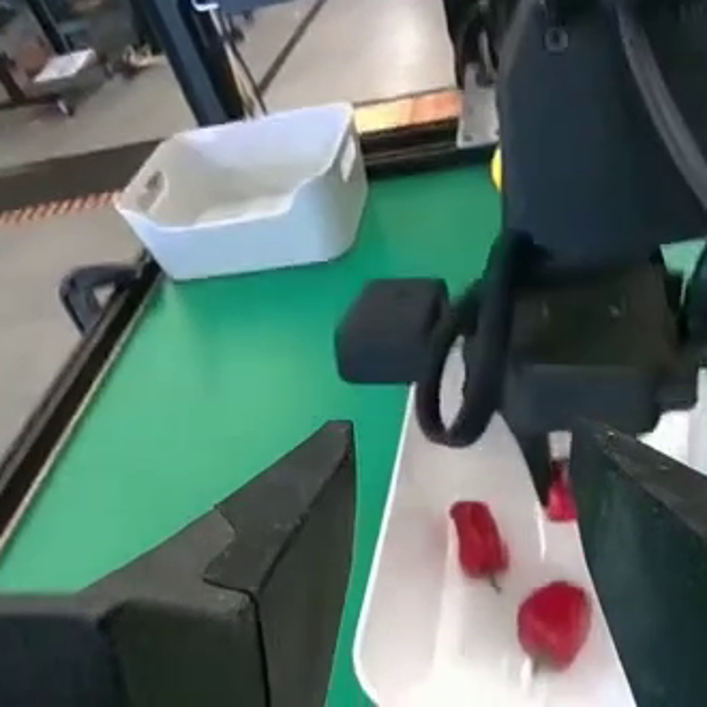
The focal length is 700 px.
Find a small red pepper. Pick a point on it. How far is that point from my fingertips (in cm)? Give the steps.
Where the fingertips would meet: at (466, 448), depth ≈ 11.0 cm
Small red pepper: at (485, 555), depth ≈ 32.6 cm
Forward = object depth - fingertip depth = 32.6 - 11.0 = 21.6 cm
Right of the fingertips ≈ 2.9 cm
Down from the fingertips ≈ 8.8 cm
Straight-line distance = √(forward² + right² + down²) = √(21.6² + 2.9² + 8.8²) = 23.5 cm
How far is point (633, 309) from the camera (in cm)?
20.3
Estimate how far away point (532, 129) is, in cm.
15.9
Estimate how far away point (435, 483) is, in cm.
35.9
